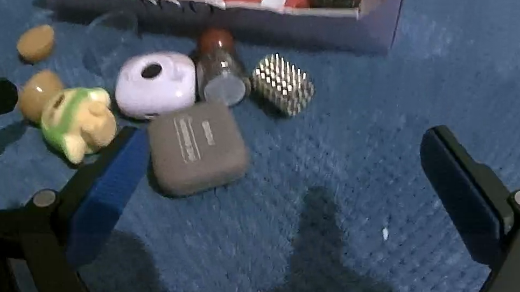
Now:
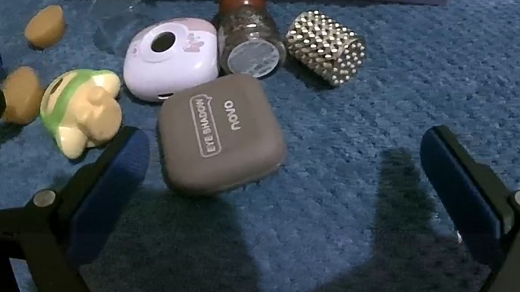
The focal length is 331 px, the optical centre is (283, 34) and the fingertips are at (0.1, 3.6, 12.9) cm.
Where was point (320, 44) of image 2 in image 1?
[279, 83]
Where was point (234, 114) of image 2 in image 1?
[210, 132]
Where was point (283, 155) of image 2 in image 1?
[247, 166]
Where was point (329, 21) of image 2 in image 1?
[287, 64]
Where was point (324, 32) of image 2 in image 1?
[282, 73]
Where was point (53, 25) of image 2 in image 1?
[46, 43]
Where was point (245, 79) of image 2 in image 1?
[218, 106]
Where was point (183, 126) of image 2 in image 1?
[169, 139]
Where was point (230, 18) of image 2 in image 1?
[207, 56]
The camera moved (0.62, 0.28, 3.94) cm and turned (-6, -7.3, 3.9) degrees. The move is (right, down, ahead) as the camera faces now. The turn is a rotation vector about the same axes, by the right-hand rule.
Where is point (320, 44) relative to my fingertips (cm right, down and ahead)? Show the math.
Match in image 1: (279, 83)
Lens distortion: small
Without the rotation = (279, 83) rotated by (6, 7.3, -3.9) degrees = (323, 47)
Disparity in x = 323 - 320 = 3 px, too small to triangulate
Depth: about 14.4 cm
Right of the camera = (x - centre x) * depth / focal length = (320 - 283) * 14.4 / 331 = 1.6 cm
Down from the camera = (y - centre y) * depth / focal length = (44 - 34) * 14.4 / 331 = 0.4 cm
Offset = (right, down, depth) - fingertips = (1.6, 0.4, 14.4) - (0.1, 3.6, 12.9) = (1.5, -3.2, 1.5) cm
If I closed now, would that point be between the fingertips? no
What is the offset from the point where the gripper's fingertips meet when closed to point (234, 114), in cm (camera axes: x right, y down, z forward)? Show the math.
Match in image 1: (210, 132)
Lens distortion: too large to triangulate
Depth: about 12.6 cm
Right of the camera = (x - centre x) * depth / focal length = (234 - 283) * 12.6 / 331 = -1.9 cm
Down from the camera = (y - centre y) * depth / focal length = (114 - 34) * 12.6 / 331 = 3.0 cm
Offset = (right, down, depth) - fingertips = (-1.9, 3.0, 12.6) - (0.1, 3.6, 12.9) = (-2.0, -0.6, -0.3) cm
If I closed now, would that point be between the fingertips? maybe
